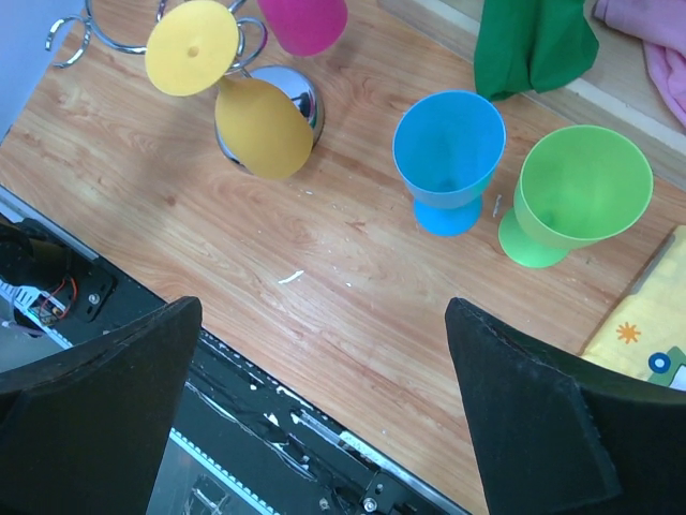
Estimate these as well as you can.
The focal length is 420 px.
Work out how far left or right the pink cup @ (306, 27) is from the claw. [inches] I'd say 1 in to the left.
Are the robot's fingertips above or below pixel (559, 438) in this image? In the image, the robot's fingertips are above pixel (559, 438).
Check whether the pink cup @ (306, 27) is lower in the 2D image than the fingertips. No.
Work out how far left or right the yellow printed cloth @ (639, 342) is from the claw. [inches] I'd say 11 in to the right.
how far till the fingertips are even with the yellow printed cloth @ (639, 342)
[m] 0.11 m forward.
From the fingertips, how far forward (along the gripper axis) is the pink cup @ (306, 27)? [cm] About 35 cm.
